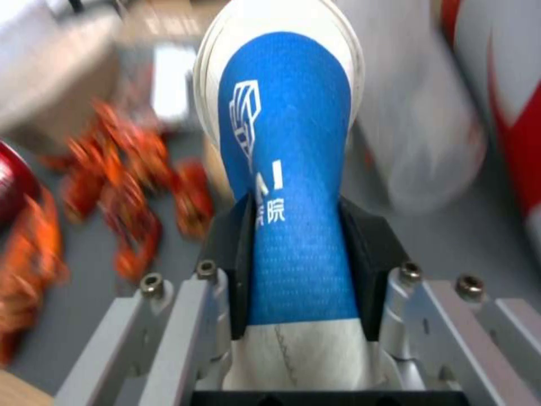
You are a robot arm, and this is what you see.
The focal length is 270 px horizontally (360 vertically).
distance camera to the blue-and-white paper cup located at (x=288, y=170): 11 cm
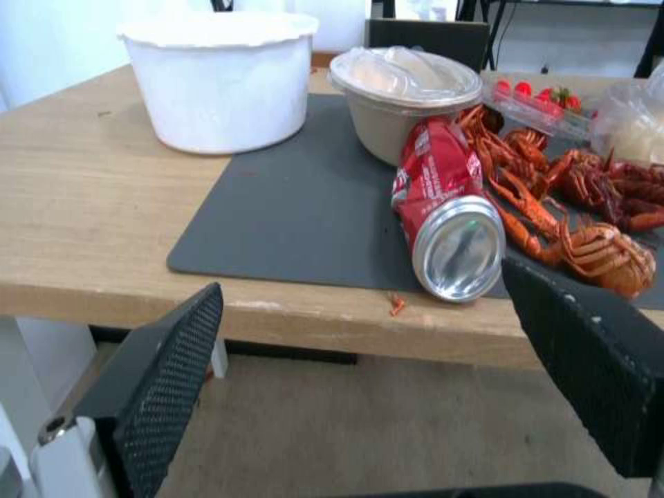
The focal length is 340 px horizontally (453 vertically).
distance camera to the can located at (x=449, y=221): 19 cm
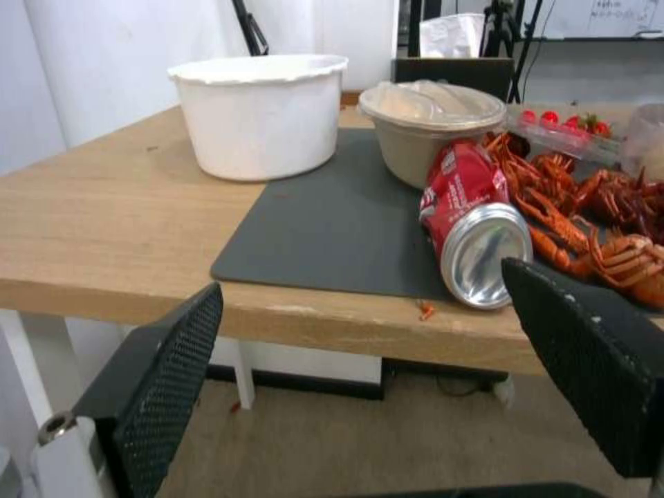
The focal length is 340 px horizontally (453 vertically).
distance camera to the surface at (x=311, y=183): 39 cm
